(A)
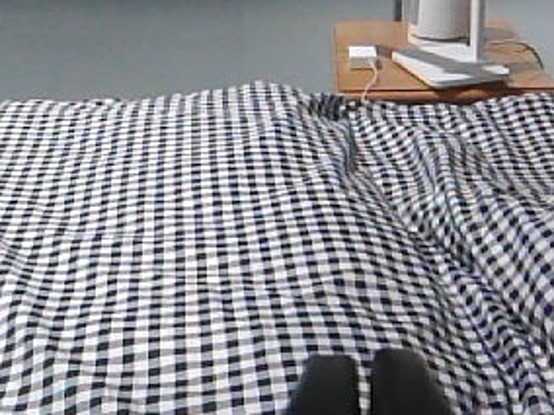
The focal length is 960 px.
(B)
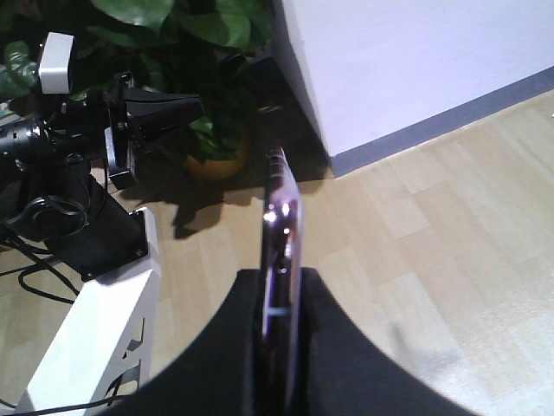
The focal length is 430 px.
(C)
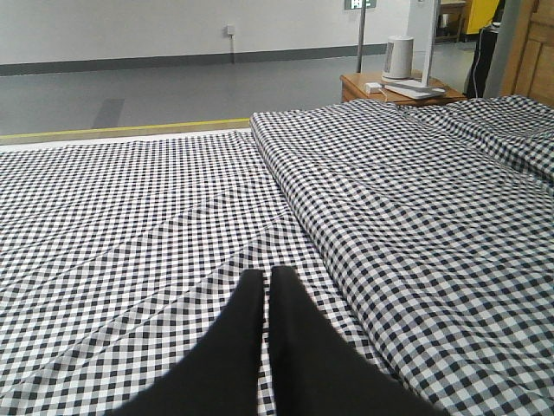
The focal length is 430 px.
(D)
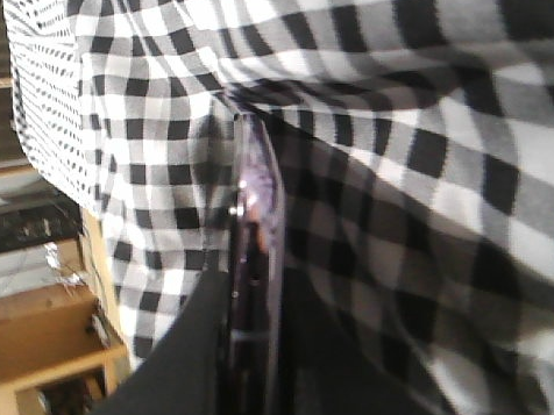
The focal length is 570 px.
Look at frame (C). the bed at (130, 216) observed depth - 994 mm
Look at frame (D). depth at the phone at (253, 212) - 113 mm
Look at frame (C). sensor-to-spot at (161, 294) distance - 757 mm
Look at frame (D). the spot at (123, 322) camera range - 267 mm
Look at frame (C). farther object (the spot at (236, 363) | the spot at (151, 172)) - the spot at (151, 172)
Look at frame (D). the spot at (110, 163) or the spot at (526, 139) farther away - the spot at (110, 163)
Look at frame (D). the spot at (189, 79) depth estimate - 234 mm
